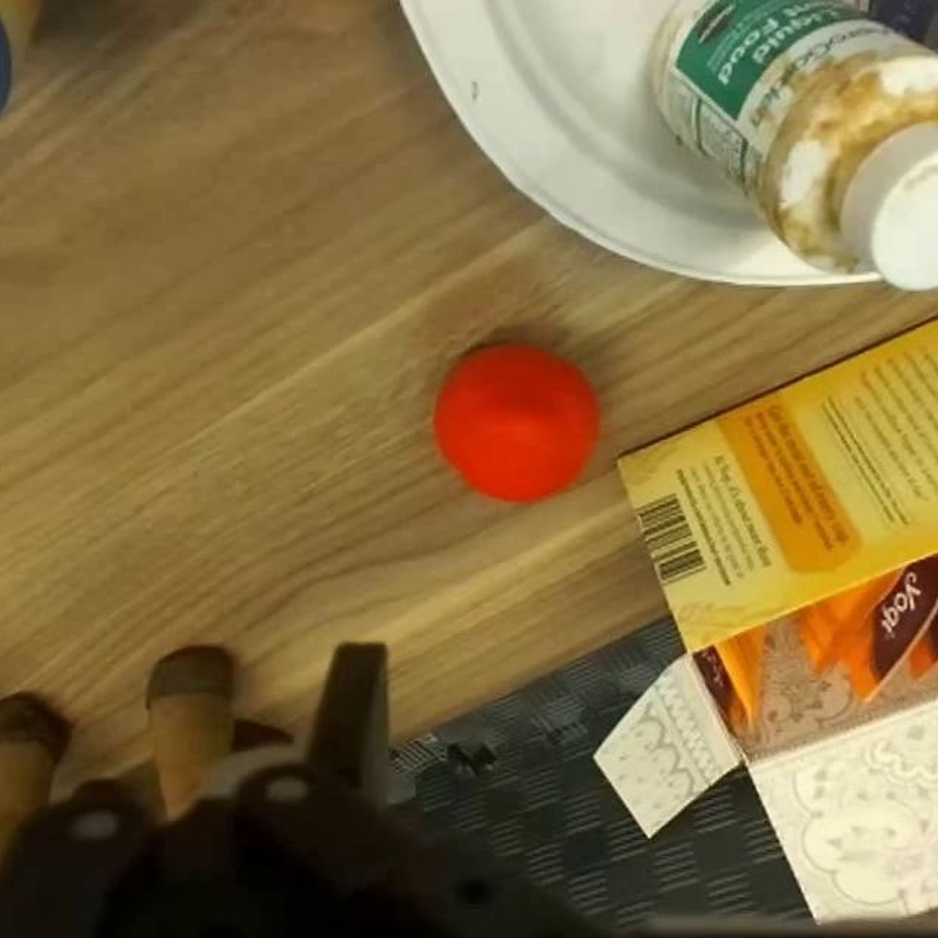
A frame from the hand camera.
<question>width of the orange plushie @ (518, 422)?</question>
<answer>About 45 millimetres</answer>
